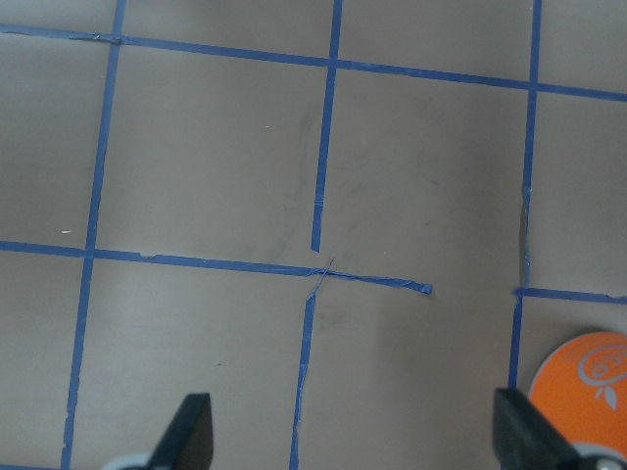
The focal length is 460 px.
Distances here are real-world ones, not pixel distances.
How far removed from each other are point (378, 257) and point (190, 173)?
229 millimetres

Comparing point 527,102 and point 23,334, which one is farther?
point 527,102

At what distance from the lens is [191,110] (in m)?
0.506

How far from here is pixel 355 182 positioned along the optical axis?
1.684 ft

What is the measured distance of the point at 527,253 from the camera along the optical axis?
0.522 m

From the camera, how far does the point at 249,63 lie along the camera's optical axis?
0.511 meters

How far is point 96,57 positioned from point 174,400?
0.388 m

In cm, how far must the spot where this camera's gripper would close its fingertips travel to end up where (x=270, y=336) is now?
35.2

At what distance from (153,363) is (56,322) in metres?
0.113

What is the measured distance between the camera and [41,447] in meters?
0.485

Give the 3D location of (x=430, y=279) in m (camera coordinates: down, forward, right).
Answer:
(0.049, 0.514, 0.131)

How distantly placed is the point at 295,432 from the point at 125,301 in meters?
0.235

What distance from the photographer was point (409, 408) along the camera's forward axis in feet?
1.668

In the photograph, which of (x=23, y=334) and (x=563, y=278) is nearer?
(x=23, y=334)

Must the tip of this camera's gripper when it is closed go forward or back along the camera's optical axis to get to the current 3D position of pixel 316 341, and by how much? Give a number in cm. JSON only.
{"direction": "forward", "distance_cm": 34.5}

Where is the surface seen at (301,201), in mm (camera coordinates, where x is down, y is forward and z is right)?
(-40, 509, -15)

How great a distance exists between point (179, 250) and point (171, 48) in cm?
22.6

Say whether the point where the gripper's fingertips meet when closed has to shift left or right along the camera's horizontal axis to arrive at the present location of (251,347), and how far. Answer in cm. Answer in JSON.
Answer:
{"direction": "left", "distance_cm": 8.2}

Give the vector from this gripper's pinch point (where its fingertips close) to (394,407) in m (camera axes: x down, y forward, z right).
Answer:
(0.134, 0.347, 0.077)

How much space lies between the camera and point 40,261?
49.1 cm

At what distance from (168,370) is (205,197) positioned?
19.4cm

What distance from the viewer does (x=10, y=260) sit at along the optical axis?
489 mm

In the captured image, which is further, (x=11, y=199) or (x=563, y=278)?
(x=563, y=278)

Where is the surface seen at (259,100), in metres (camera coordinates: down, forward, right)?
(-0.153, 0.510, -0.062)

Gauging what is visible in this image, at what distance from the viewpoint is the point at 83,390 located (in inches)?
19.27
